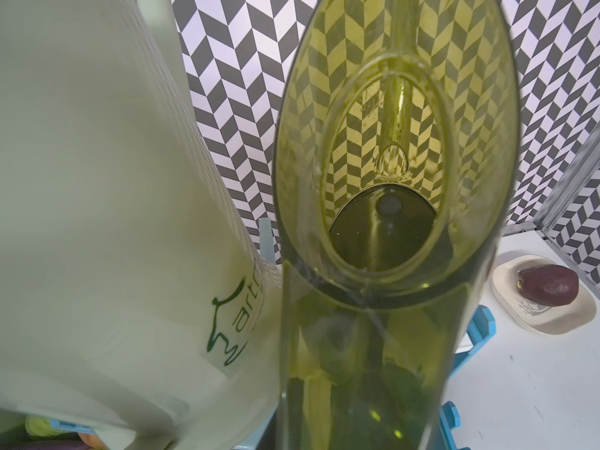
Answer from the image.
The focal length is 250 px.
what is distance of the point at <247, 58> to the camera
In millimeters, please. Estimated at 314 mm.
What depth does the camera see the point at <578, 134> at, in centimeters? Around 45.2 cm.
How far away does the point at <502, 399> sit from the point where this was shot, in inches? Maybe 14.7 in.
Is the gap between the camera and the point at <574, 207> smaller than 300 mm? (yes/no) no
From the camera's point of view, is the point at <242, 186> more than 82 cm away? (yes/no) no
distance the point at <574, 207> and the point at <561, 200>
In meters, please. Estimated: 0.027 m.
